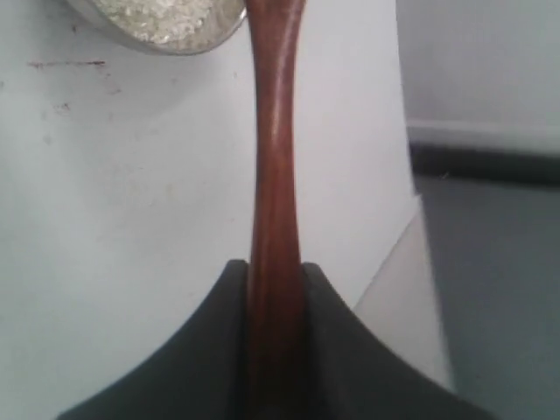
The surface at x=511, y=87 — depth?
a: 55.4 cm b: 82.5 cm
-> b: 82.5 cm
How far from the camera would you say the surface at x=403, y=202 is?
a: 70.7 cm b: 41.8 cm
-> a: 70.7 cm
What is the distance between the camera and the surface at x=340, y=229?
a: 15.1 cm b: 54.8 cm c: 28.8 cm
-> b: 54.8 cm
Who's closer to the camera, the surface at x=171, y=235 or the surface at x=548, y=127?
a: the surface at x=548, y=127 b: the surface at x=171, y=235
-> b: the surface at x=171, y=235
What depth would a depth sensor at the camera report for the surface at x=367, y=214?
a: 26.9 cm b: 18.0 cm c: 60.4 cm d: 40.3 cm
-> c: 60.4 cm
